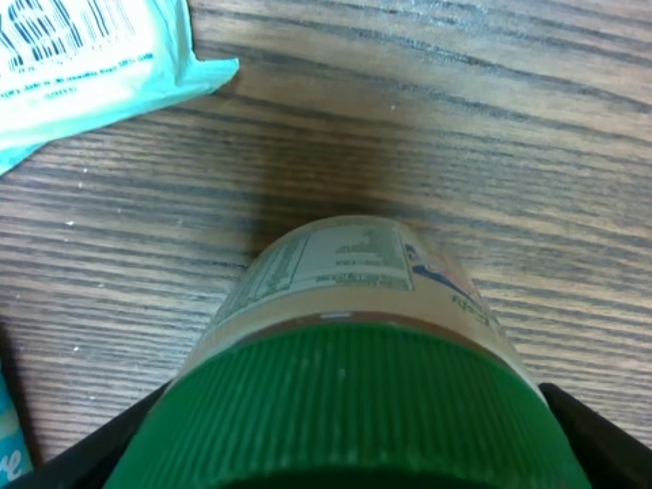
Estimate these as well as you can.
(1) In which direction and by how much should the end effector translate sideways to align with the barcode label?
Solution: Left: 6.1cm.
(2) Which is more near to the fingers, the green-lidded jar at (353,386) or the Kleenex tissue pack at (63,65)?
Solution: The green-lidded jar.
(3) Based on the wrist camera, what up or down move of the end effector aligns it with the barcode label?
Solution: Up: 7.3cm.
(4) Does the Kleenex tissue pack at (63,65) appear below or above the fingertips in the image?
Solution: Above.
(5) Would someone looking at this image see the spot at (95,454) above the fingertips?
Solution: No.
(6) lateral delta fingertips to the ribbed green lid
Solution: Left: 0.4cm.
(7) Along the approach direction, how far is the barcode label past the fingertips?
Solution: About 1.8cm.
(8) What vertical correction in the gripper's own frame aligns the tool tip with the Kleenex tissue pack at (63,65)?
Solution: Up: 6.7cm.
